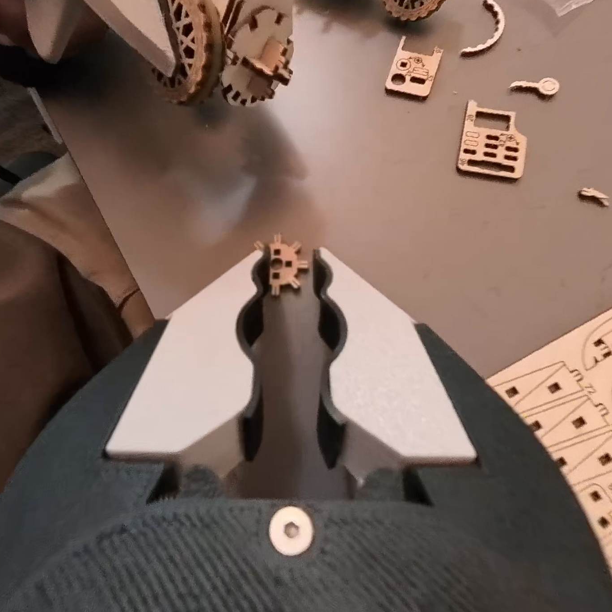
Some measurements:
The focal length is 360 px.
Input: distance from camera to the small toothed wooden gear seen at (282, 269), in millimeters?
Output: 164 mm
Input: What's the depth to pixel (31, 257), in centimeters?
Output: 18.0 cm
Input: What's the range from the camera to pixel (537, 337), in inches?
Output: 6.1 in
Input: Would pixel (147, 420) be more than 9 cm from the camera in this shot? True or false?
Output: False
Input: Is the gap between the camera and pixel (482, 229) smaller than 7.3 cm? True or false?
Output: False
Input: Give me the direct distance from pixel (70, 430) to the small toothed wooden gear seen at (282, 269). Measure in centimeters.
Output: 11.0 cm
